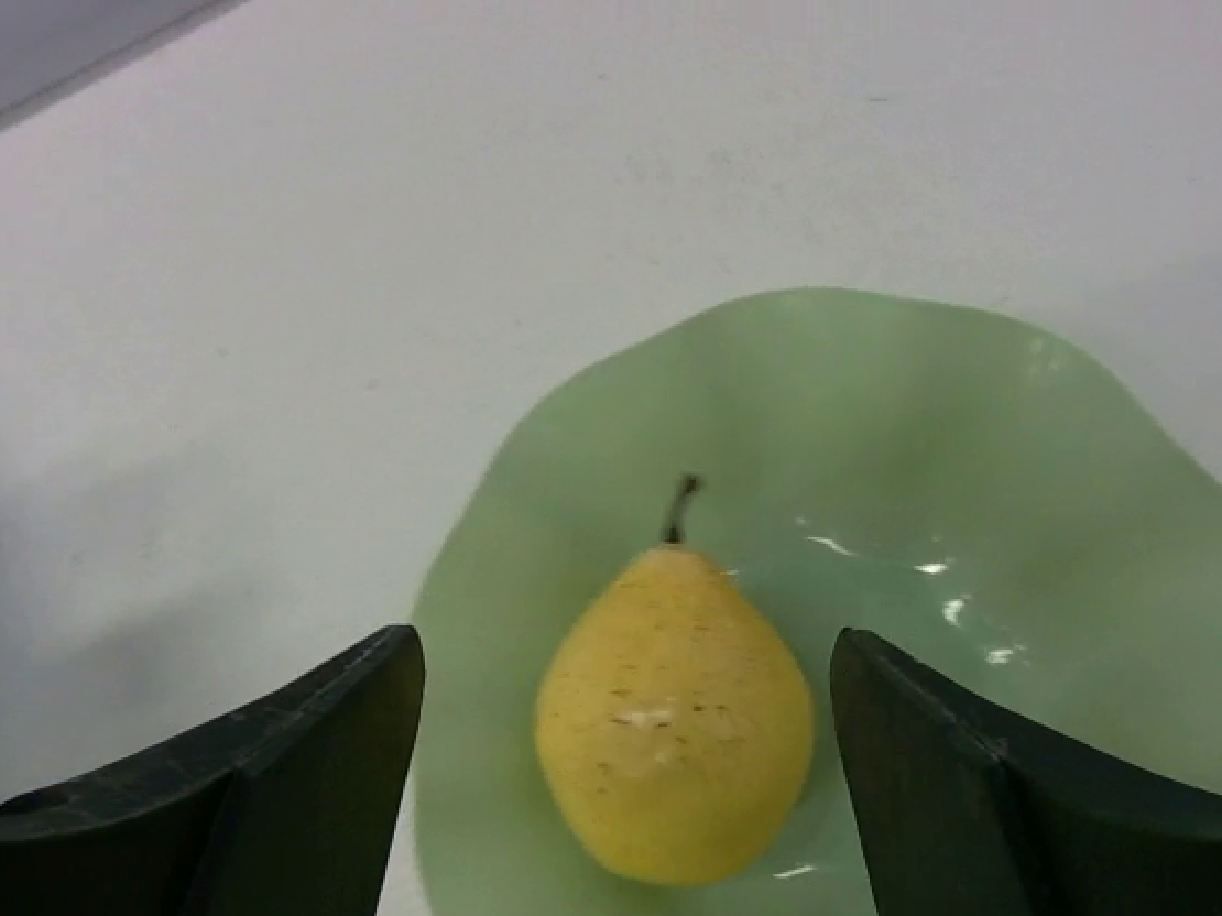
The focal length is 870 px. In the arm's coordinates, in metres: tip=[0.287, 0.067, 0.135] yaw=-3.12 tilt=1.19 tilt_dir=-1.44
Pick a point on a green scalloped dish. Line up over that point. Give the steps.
Green scalloped dish: pixel (1073, 507)
Spot straight below the gripper: (701, 694)
Error right in the picture ≈ 0.095 m
Error up in the picture ≈ 0.047 m
Picture right, in the arm's axes = (cos(yaw), sin(yaw)) = (cos(-3.12), sin(-3.12)) = (-1.000, -0.022)
Picture up, in the arm's axes = (-sin(yaw), cos(yaw)) = (0.022, -1.000)
Move = error right · picture right + error up · picture up = 0.095 · (-1.000, -0.022) + 0.047 · (0.022, -1.000) = (-0.094, -0.049) m
Target = tip + move = (0.287, 0.067) + (-0.094, -0.049) = (0.193, 0.018) m
Distance to move = √((-0.094)² + (-0.049)²) = 0.106 m
Lined up before the move (within 0.02 m)? 0.106 ≥ 0.02, so no
